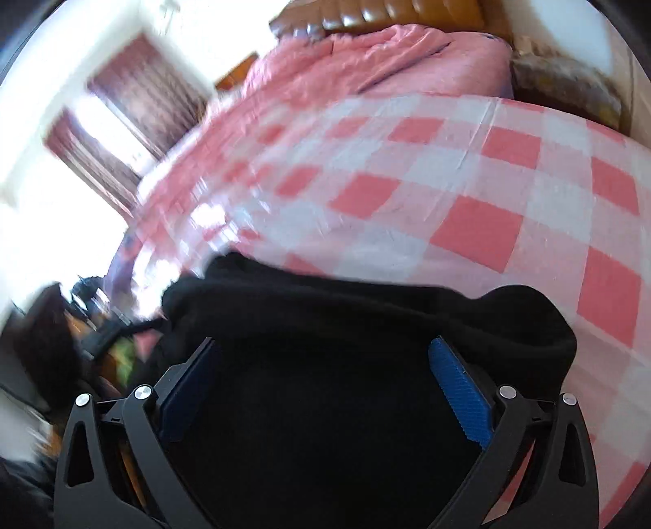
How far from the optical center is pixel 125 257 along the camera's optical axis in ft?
2.01

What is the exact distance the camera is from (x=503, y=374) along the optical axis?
0.08 metres

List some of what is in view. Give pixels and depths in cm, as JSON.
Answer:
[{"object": "black pants", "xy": [346, 326], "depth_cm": 11.8}]

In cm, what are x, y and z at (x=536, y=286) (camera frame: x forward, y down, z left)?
(11.0, 0.9, -12.4)

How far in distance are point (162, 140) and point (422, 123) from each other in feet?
13.65

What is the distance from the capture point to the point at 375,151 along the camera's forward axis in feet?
0.80

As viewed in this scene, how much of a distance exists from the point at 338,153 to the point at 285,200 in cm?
8.5

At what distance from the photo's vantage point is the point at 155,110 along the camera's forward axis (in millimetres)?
2602

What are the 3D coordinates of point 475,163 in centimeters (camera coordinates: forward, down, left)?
(17.3, -9.1, -12.6)

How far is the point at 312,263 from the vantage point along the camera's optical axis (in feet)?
0.68

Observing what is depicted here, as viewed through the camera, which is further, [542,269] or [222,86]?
[222,86]

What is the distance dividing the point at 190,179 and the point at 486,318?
740 millimetres

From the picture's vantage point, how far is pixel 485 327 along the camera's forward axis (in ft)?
0.35

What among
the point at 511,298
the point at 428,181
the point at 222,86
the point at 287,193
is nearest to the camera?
the point at 511,298

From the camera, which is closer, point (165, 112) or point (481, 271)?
point (481, 271)

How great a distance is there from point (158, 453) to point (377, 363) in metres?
0.10

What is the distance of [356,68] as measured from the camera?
64.5cm

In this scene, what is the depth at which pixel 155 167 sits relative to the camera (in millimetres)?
2955
